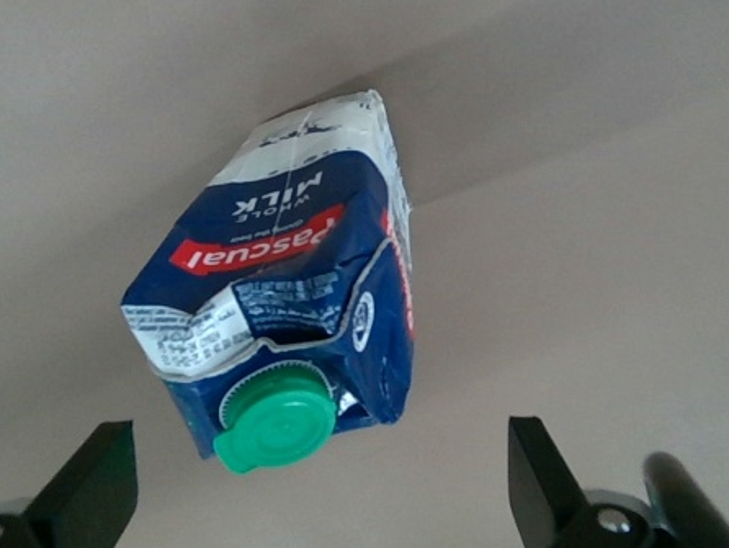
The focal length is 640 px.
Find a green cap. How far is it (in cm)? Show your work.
Location: (281, 413)
Opposite edges: (214, 440), (330, 396)
Size in pixels = √((330 - 214)² + (440 - 396)²) = 124 px
Actual size ≈ 3.5 cm
Distance from the camera = focal length · actual size / size in pixels = 640 · 3.5 / 124 = 18.1 cm
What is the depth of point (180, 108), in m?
0.354
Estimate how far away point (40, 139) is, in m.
0.363
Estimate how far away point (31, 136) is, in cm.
36.2
